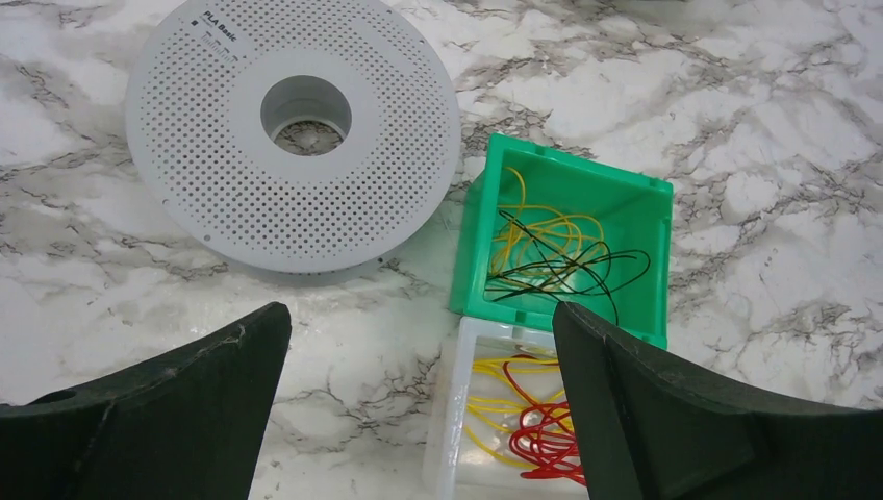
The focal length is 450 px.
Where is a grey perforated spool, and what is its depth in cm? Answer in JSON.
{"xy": [252, 67], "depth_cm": 27.7}
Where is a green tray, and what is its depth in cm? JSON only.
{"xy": [575, 184], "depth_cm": 32.7}
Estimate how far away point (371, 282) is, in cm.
33.5
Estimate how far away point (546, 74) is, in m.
0.411
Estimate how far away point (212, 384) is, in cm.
9.7
